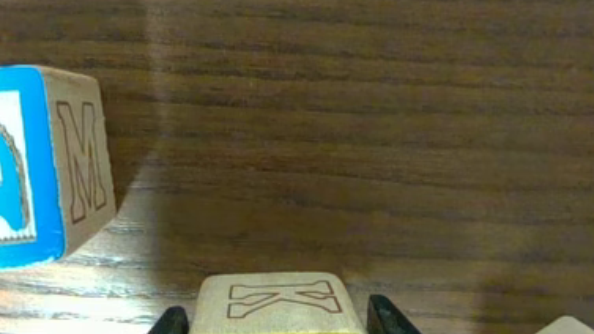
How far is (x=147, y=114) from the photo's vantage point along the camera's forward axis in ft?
0.34

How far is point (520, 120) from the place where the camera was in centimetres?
11.1

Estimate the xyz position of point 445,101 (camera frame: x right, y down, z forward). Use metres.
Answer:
(0.031, -0.014, 0.109)

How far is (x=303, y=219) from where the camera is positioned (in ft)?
0.36

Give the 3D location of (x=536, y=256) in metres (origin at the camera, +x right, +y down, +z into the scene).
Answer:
(0.052, 0.019, 0.115)

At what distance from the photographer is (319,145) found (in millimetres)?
108

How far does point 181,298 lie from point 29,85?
0.06m

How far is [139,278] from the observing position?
0.351 ft

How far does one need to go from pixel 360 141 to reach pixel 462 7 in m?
0.04

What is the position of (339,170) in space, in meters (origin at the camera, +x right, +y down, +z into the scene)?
(0.009, 0.001, 0.109)

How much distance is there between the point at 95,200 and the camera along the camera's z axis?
0.09m

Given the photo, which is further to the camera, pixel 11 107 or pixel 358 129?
pixel 358 129

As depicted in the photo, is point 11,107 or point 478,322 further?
point 478,322

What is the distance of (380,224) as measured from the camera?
111 millimetres

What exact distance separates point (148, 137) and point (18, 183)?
3.4cm

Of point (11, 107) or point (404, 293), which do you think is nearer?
point (11, 107)

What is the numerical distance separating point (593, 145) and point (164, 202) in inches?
3.64

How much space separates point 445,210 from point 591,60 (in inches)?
1.74

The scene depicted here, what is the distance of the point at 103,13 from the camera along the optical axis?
10.1cm

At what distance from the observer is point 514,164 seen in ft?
0.37
